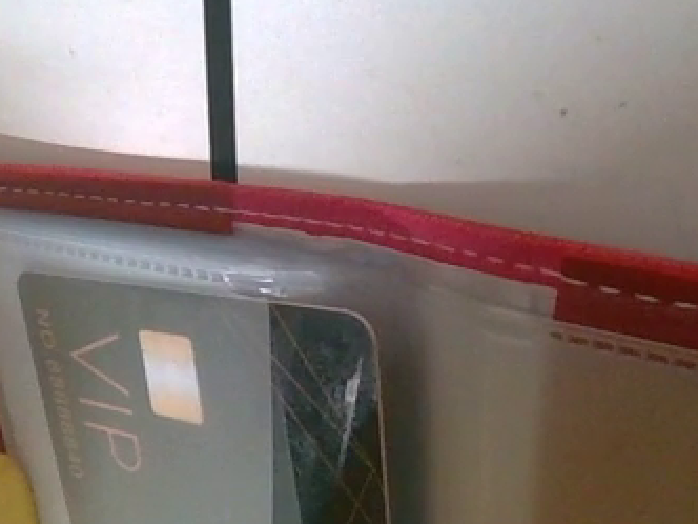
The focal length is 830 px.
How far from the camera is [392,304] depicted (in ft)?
0.273

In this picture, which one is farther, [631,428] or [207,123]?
[207,123]

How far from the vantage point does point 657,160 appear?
0.238 ft

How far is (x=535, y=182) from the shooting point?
79 millimetres

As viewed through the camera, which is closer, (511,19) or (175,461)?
(511,19)

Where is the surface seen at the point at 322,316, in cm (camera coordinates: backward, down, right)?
(-8.3, 0.6, -0.3)

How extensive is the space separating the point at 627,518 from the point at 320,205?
44 mm

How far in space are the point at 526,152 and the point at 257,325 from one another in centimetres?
3.2

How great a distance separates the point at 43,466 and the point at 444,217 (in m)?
0.074

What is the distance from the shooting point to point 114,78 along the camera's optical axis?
10.4cm

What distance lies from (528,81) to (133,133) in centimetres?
5.2

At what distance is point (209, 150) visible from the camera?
99mm

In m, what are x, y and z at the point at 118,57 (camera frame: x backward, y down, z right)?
(-0.103, -0.025, -0.028)

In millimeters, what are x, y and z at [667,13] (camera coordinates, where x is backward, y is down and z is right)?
(-69, -20, 25)

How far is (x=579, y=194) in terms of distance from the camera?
0.077 meters

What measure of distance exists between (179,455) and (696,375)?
0.196 feet

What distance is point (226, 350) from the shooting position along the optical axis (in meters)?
0.091

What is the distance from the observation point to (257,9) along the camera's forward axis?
9.0cm

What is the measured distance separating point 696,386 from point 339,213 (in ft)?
0.127

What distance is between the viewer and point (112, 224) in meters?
0.103
